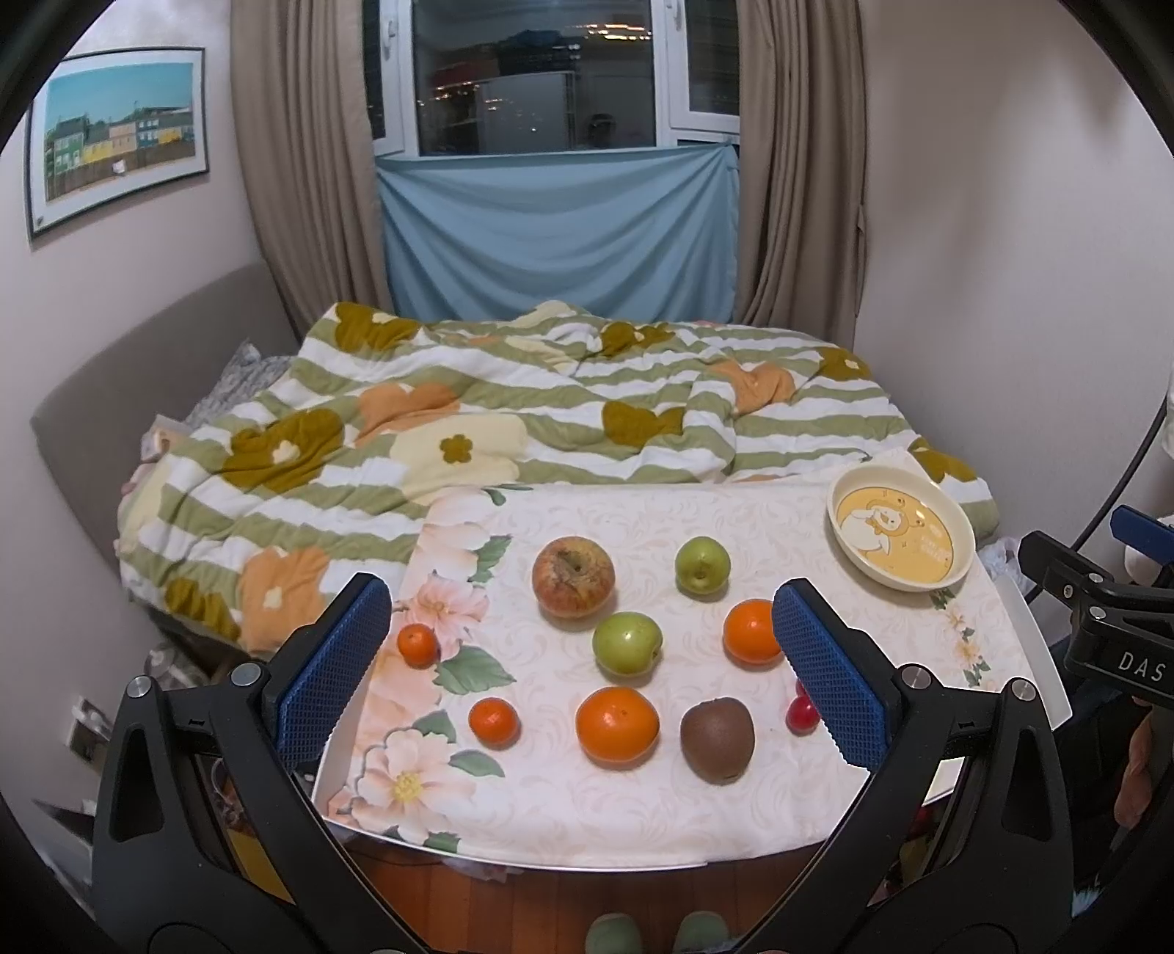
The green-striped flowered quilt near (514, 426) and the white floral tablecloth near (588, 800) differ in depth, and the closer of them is the white floral tablecloth.
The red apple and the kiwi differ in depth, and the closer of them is the kiwi.
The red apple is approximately 0.07 meters in width.
